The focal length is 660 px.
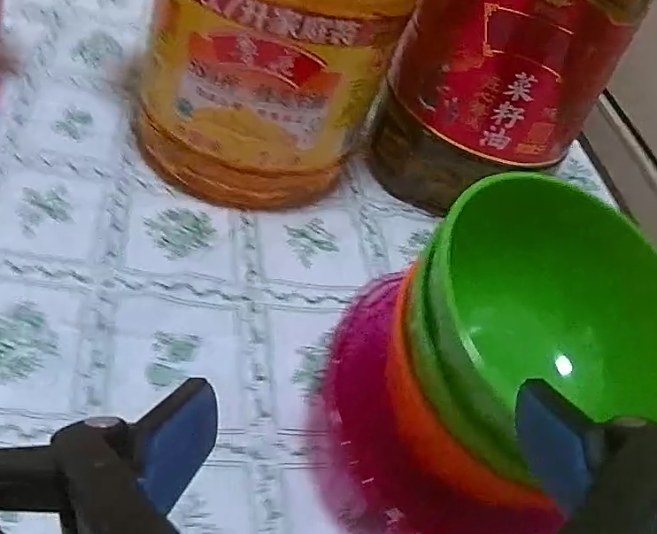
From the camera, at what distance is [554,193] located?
306 millimetres

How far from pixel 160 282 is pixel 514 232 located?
0.653ft

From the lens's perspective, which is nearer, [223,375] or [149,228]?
[223,375]

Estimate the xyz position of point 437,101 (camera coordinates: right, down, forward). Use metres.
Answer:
(0.075, -0.115, 0.444)

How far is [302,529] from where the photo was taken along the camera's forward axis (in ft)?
0.969

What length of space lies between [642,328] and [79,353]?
0.289m

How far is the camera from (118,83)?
49.6 centimetres

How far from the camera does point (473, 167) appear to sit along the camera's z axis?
46.5cm

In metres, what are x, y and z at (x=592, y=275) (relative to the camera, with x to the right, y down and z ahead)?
(0.135, 0.006, 0.321)

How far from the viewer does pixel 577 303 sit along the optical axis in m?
0.326

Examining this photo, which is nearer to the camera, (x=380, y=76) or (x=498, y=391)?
(x=498, y=391)

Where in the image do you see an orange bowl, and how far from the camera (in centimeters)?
(431, 423), 26.0 centimeters

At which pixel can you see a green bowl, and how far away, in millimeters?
[573,298], 326 millimeters

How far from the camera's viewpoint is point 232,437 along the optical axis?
322mm

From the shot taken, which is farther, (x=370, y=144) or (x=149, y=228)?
(x=370, y=144)

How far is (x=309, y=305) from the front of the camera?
394mm

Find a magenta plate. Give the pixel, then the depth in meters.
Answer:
(359, 378), 0.312 meters

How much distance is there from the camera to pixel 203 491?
296mm

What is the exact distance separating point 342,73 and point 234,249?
0.128 metres

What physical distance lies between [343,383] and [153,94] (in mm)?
241
